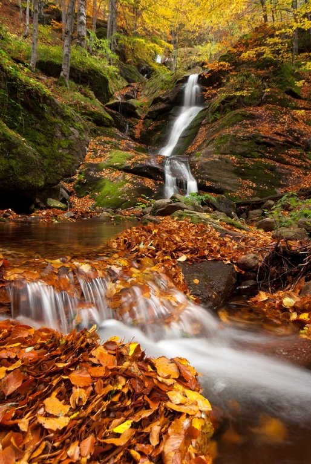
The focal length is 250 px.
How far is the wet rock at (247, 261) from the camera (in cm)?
418.4
